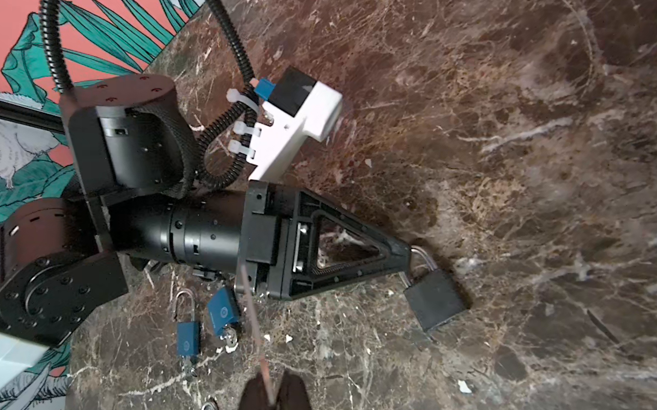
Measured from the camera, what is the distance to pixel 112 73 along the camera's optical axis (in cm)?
68.2

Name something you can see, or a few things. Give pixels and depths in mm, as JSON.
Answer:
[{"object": "key", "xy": [231, 337], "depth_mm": 374}]

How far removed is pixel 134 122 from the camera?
0.196 metres

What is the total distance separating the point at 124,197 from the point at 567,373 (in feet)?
0.872

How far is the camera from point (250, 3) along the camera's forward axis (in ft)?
1.457

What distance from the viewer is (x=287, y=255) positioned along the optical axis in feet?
0.733

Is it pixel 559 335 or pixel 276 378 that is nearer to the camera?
pixel 276 378

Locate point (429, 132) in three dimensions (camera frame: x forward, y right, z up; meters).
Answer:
(0.279, 0.070, 0.049)

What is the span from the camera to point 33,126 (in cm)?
75.8

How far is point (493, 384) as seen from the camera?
0.236 metres

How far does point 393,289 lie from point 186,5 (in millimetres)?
548

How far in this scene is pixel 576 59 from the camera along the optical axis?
0.231m

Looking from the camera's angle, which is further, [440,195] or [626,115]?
[440,195]

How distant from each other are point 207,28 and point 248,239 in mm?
413

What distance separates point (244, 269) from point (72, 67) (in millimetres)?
703

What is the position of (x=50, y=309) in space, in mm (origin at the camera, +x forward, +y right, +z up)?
(197, -166, -59)

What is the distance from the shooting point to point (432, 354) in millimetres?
259

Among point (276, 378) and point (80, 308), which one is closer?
point (276, 378)
